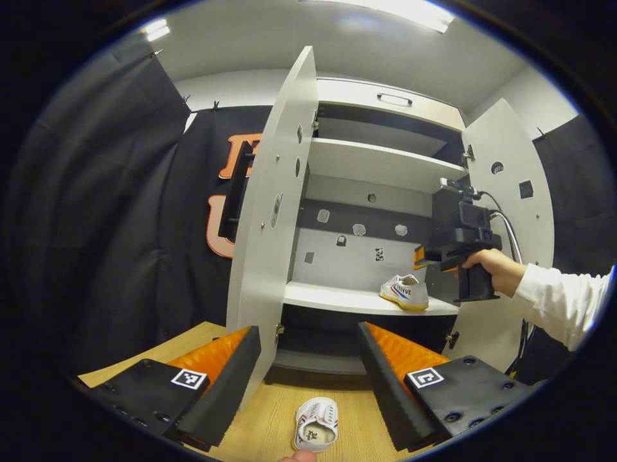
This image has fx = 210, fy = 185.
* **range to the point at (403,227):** 70.5 cm
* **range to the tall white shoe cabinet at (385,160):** 54.2 cm
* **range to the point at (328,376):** 49.3 cm
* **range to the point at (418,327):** 57.7 cm
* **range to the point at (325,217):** 73.7 cm
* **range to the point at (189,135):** 94.7 cm
